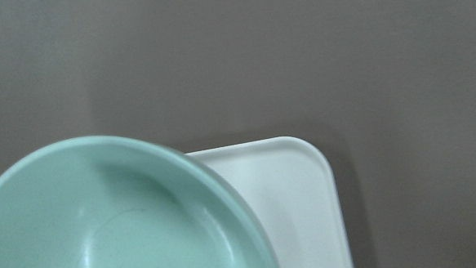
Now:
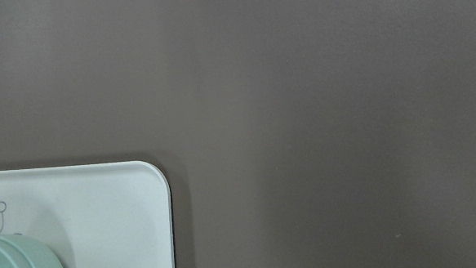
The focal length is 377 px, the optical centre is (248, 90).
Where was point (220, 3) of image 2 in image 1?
out of view
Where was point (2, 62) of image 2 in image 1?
[75, 37]
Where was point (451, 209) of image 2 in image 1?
out of view
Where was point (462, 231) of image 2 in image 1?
out of view
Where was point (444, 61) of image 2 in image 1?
out of view
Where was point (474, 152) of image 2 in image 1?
out of view
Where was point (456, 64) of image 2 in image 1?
out of view
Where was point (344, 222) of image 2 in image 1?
out of view
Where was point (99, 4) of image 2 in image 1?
out of view
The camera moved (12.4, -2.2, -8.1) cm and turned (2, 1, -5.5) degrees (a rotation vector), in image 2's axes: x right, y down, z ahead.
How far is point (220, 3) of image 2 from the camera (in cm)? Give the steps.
Same point in image 1: out of view, so can't triangulate
Estimated depth ≈ 37.0 cm
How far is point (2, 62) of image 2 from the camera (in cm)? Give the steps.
Same point in image 1: (75, 37)
Lens distortion: small
Without the rotation = (75, 37) rotated by (-2, -1, 5.5) degrees = (73, 33)
Parallax in x = 73 − 2 = 71 px
Pixels from centre = 73 − 248 = -175 px
Depth = (focal length × move right − pixels from centre × move ahead) / parallax = (377 × 12.4 − (-175) × (-8.1)) / 71 = (4674.8 − 1417.5) / 71 = 3257.3 / 71 = 45.9 cm
